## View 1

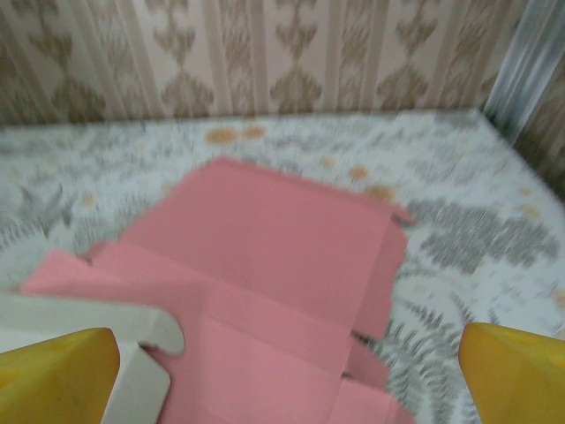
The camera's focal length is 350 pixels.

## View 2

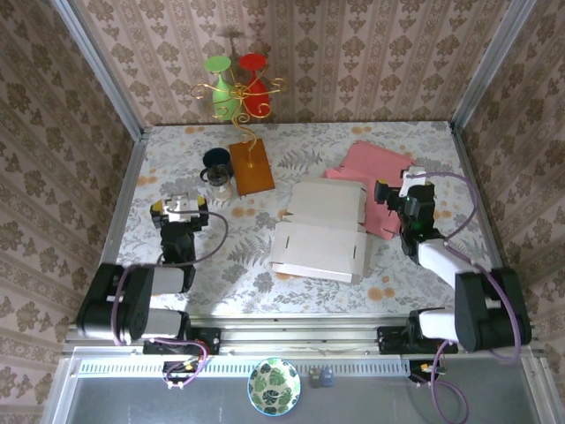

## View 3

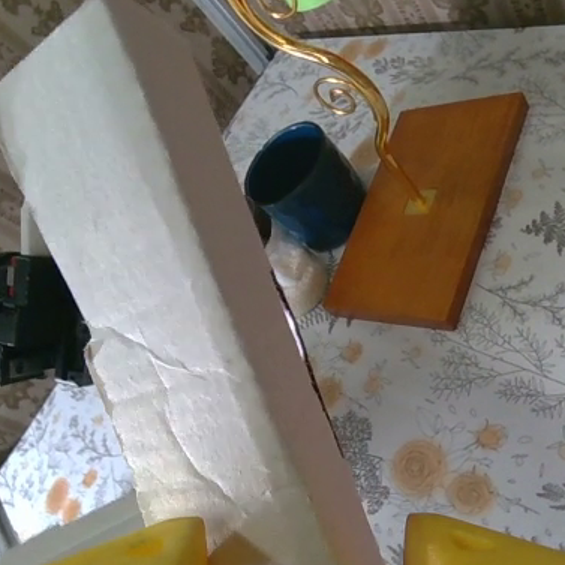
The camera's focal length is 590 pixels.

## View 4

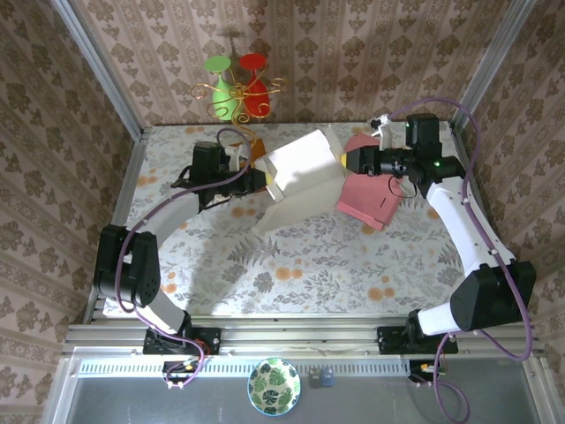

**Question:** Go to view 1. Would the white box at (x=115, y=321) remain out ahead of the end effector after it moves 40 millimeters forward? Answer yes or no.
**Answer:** yes

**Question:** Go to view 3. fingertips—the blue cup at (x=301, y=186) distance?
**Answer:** 415 millimeters

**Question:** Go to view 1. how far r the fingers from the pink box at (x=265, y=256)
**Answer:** 168 millimeters

